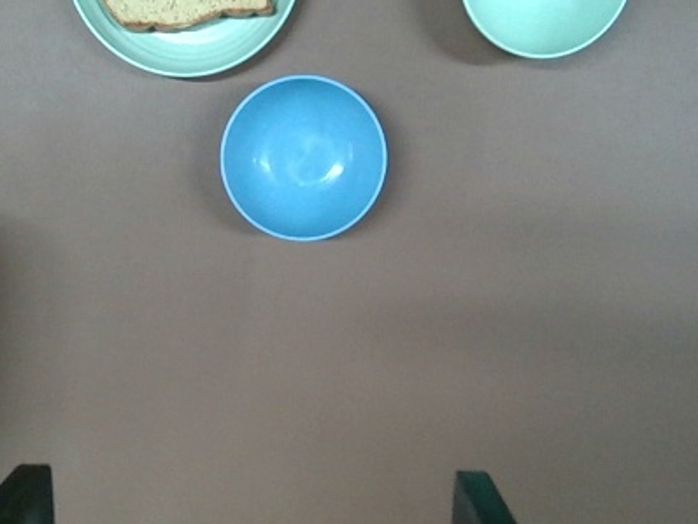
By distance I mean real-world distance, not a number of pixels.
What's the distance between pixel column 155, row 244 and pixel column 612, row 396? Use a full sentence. Pixel column 155, row 244 and pixel column 612, row 396 are 45.4 cm apart.
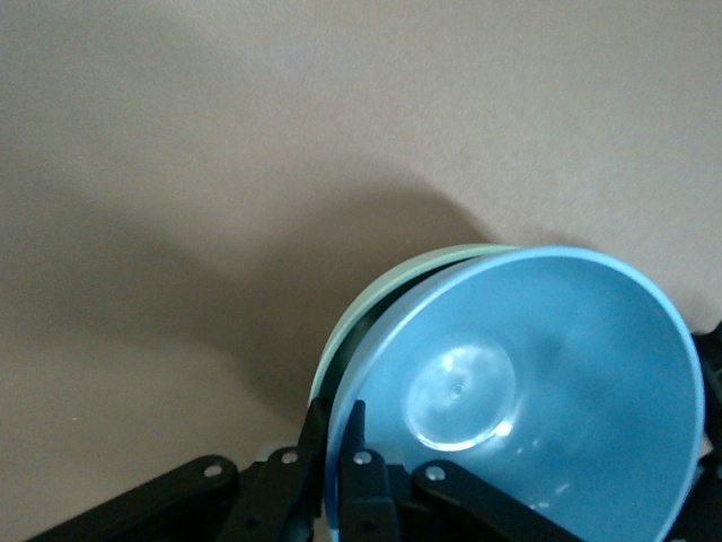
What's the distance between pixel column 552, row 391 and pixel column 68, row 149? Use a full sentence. Pixel column 552, row 391 and pixel column 68, row 149 are 22.3 cm apart.
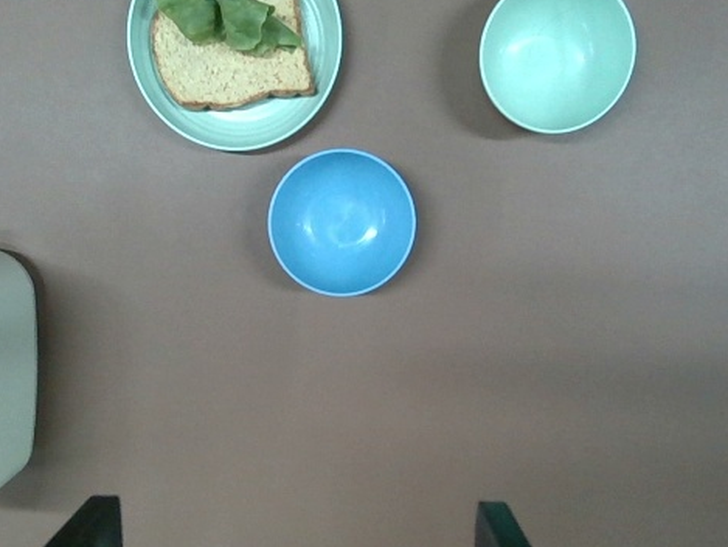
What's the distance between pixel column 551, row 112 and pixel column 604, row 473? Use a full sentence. Pixel column 551, row 112 and pixel column 604, row 473 are 38.3 cm apart.
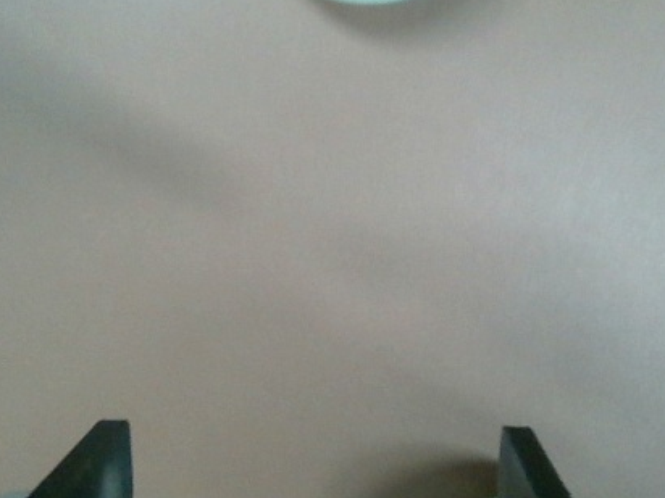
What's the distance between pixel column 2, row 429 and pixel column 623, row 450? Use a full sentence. Pixel column 2, row 429 and pixel column 623, row 450 are 39.6 cm apart.
